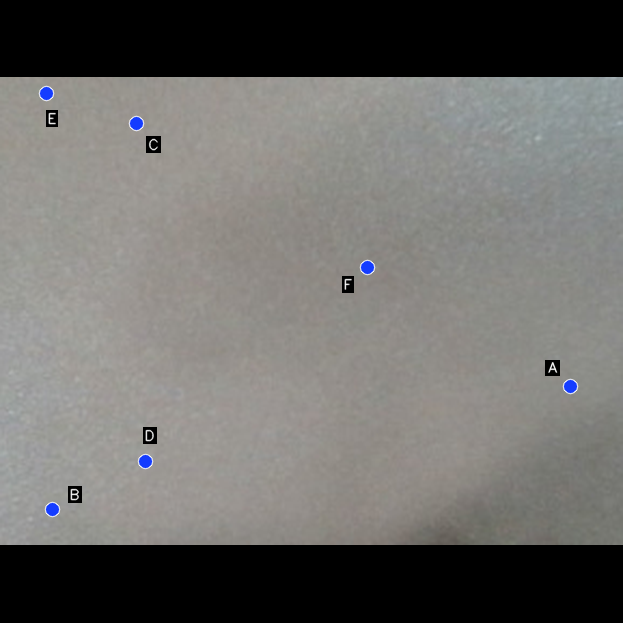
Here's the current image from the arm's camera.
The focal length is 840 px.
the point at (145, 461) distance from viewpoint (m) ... 0.15
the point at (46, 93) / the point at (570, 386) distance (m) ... 0.11
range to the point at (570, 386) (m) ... 0.15
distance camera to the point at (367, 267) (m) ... 0.15
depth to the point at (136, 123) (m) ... 0.15
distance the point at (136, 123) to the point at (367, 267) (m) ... 0.05
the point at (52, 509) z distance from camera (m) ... 0.15
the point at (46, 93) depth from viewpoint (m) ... 0.15
